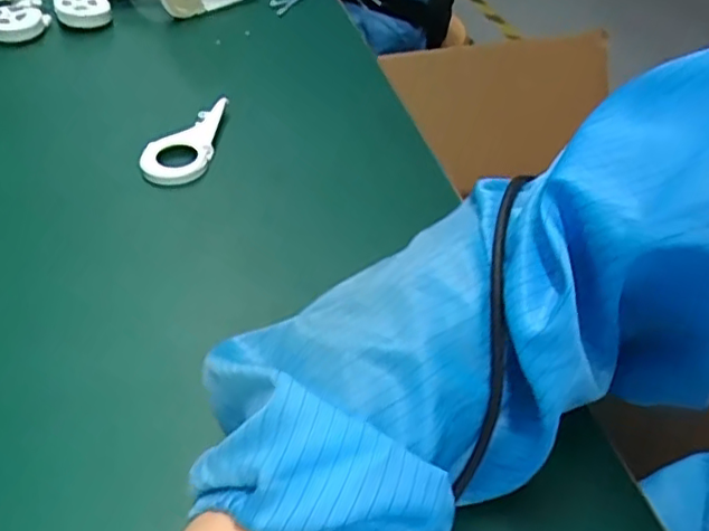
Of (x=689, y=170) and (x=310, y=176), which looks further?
(x=310, y=176)

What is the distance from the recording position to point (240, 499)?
0.23 meters

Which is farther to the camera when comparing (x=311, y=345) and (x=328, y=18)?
(x=328, y=18)

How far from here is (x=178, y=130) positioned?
0.51 m

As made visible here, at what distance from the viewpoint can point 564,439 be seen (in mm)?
322

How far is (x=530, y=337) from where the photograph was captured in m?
0.25

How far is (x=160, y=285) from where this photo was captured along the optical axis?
1.407ft

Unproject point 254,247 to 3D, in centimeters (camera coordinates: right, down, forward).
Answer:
(-6.7, -1.2, 46.5)

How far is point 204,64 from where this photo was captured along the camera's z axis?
57.4 cm

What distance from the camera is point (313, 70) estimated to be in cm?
55.2

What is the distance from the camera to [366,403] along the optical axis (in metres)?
0.25

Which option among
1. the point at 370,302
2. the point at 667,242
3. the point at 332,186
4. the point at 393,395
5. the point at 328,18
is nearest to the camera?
the point at 667,242

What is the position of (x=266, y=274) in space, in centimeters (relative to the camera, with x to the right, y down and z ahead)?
(-5.8, 0.6, 45.6)

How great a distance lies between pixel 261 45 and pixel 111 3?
0.15m

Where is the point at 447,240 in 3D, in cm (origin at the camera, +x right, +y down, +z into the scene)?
(4.0, -1.1, 29.4)

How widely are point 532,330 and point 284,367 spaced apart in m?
0.10

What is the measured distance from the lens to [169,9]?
2.035 feet

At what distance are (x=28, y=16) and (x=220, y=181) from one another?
0.874 feet

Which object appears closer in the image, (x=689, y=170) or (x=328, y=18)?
(x=689, y=170)

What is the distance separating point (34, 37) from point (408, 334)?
1.640 feet

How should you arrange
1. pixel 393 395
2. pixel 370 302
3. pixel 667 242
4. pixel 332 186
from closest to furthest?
pixel 667 242 → pixel 393 395 → pixel 370 302 → pixel 332 186

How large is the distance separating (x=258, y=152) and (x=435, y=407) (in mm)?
307
